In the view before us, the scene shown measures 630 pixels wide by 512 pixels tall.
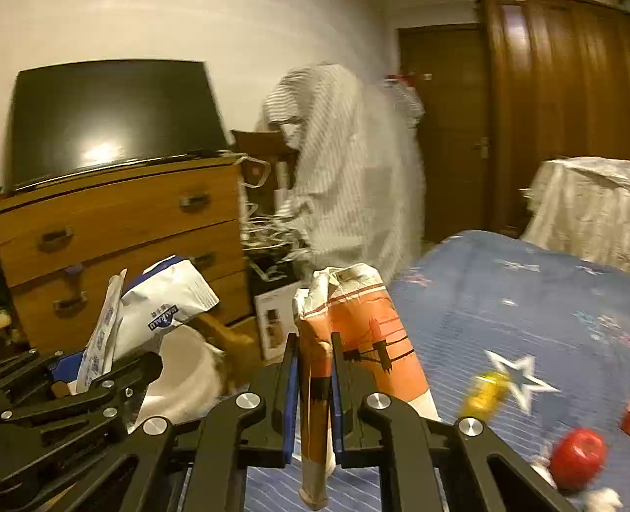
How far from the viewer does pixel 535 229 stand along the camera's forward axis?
3.758 feet

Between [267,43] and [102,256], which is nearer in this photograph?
[102,256]

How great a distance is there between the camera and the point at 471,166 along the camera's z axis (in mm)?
2156

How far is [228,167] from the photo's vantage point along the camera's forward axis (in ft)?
2.874

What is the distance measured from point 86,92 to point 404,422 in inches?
46.42

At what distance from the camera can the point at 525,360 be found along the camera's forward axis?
1.316 ft

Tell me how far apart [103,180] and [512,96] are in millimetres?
2134

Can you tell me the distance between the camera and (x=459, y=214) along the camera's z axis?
2.315 meters

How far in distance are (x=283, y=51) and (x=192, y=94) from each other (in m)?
0.707

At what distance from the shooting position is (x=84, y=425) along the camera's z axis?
3.13 inches

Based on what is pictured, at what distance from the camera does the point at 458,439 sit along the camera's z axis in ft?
0.193

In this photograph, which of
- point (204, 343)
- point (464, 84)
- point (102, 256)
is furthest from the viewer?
point (464, 84)

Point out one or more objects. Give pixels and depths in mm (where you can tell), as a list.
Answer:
- red ball (577, 454)
- blue bedspread (535, 314): 530 mm
- yellow wrapper (483, 390): 309 mm

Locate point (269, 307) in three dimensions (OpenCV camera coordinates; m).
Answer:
(-0.167, 0.191, 1.101)

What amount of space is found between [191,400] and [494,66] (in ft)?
7.426

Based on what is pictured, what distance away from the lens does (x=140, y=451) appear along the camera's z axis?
5.1cm

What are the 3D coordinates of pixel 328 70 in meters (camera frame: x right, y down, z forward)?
(0.070, -0.926, 1.311)

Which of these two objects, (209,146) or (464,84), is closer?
(209,146)
